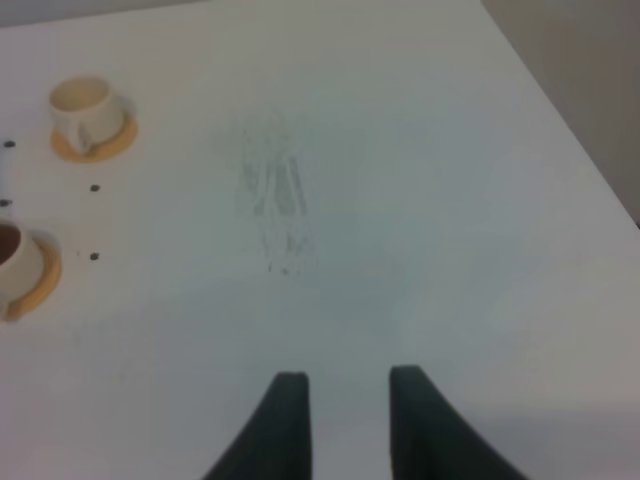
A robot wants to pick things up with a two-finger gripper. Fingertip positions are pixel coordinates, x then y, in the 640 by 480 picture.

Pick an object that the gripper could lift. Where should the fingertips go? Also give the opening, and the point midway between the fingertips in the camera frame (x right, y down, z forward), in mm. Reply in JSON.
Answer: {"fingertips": [[43, 135], [135, 106]], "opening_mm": 72, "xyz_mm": [-177, -96, 473]}

